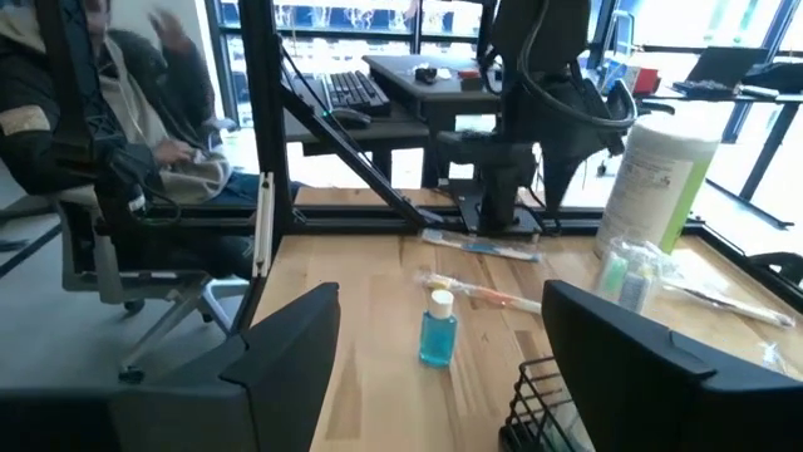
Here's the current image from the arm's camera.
How much reach is still needed along the approach axis to get level with the blue bottle located at [439, 324]?
A. 44.9 cm B. 14.3 cm C. 25.3 cm
Answer: C
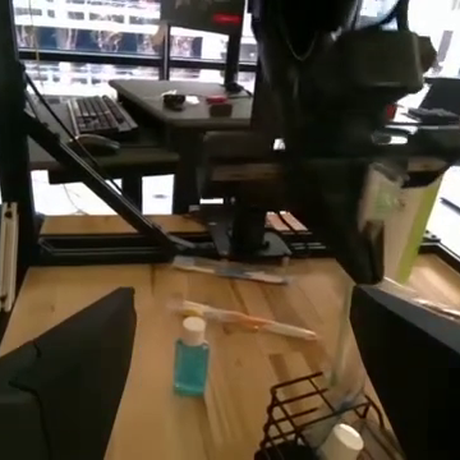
How much reach is still needed along the approach axis to get level with the blue bottle located at [191, 345]?
A. 16.7 cm B. 24.9 cm C. 7.5 cm D. 11.2 cm
Answer: B
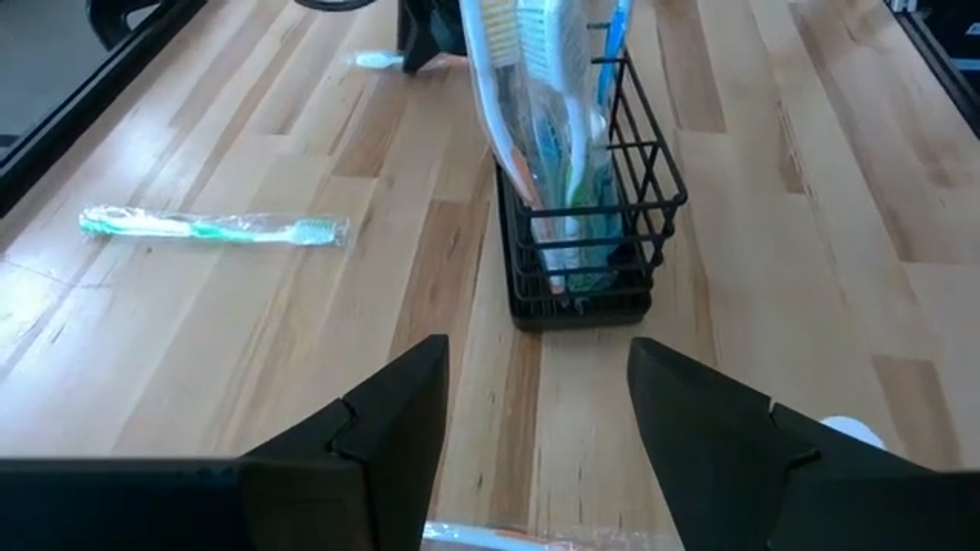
How much reach is still needed along the approach axis to get level with the plastic-wrapped toothbrush located at [103, 221]?
A. 13.5 cm B. 24.6 cm
Answer: B
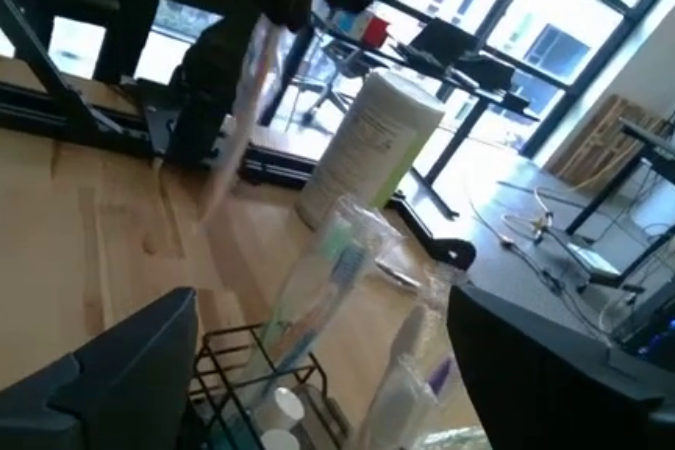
How much reach is still needed along the approach axis to get level with the white cap located at [278, 413]?
A. 28.3 cm B. 13.6 cm C. 19.6 cm D. 40.9 cm
Answer: B
